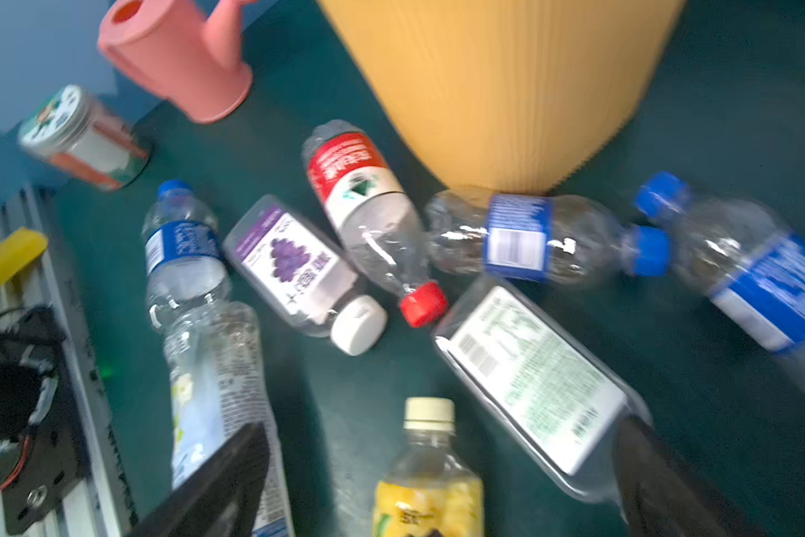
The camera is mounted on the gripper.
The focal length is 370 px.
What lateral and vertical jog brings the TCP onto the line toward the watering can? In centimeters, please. 25.4 cm left and 6.6 cm up.
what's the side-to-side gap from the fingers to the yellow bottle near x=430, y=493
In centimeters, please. 0.4 cm right.
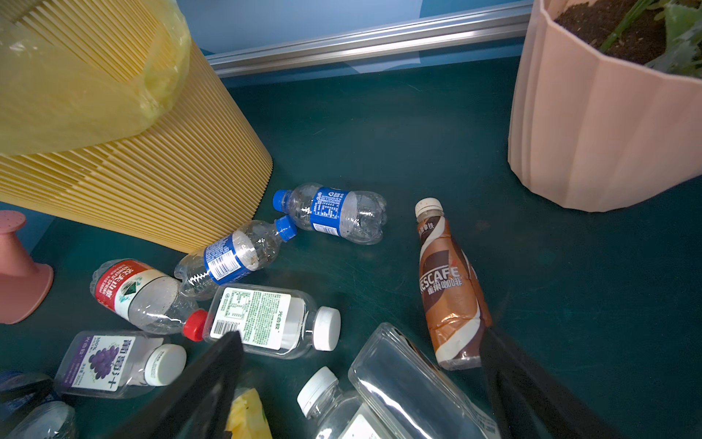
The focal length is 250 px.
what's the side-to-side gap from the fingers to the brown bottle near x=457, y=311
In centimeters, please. 9.4 cm right.
